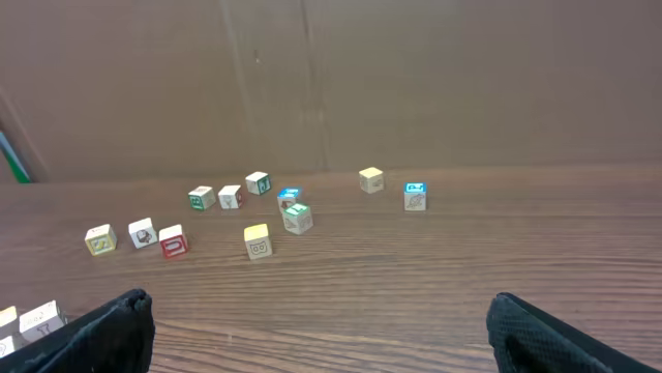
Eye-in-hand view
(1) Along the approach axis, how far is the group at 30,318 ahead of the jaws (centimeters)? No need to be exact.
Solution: Around 18cm forward.
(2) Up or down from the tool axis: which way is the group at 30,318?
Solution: In the gripper's own frame, pointing straight at the group at 30,318 requires the gripper to move down.
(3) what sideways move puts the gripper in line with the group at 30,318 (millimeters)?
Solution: 304mm left to line up with the group at 30,318.
